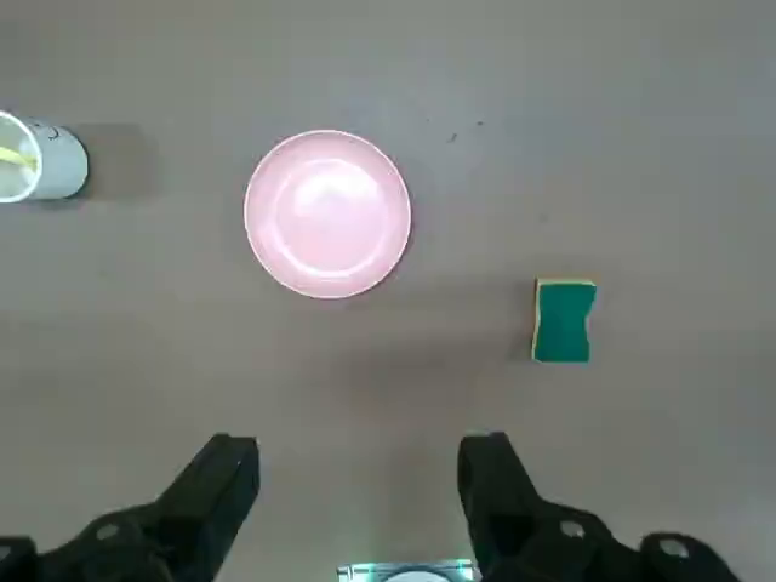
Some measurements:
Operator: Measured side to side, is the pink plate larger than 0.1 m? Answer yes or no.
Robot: Yes.
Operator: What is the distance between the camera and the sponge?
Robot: 0.568 m.
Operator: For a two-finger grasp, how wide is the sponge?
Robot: 0.062 m.
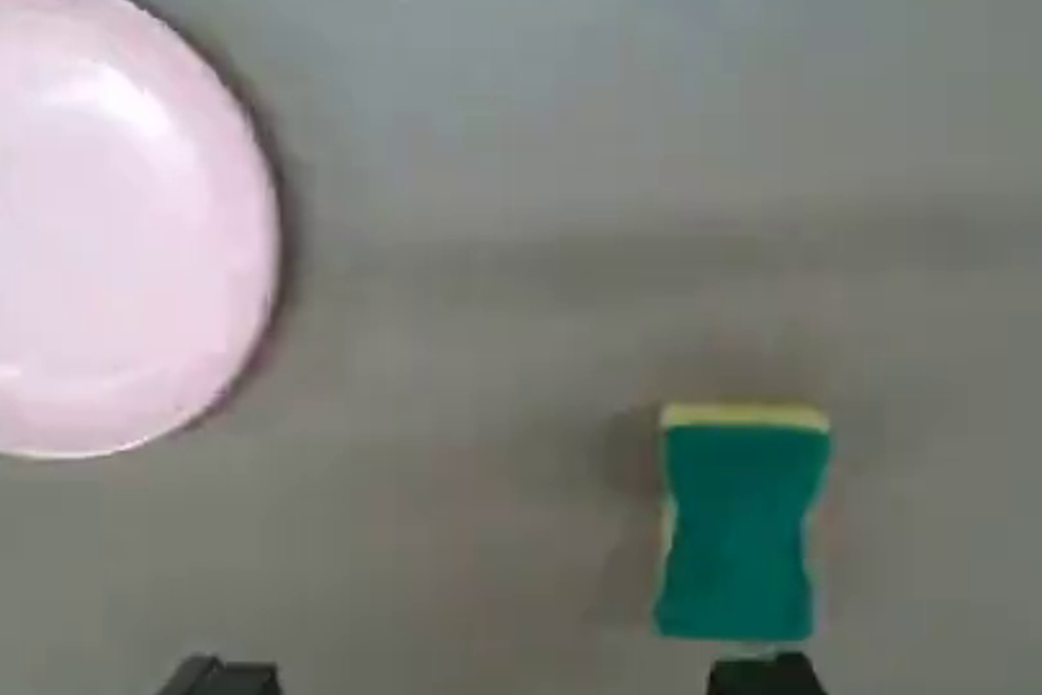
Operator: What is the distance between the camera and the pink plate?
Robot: 0.412 m.
